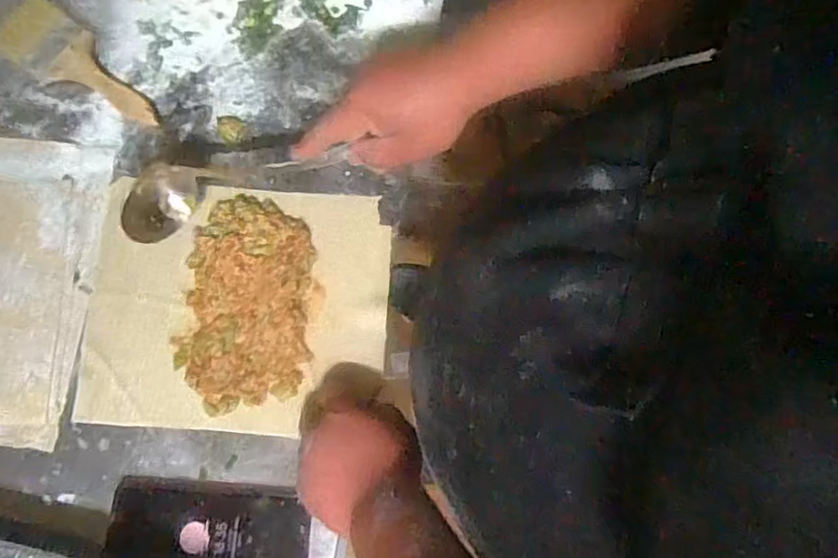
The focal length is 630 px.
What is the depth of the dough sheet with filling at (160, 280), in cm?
57.5
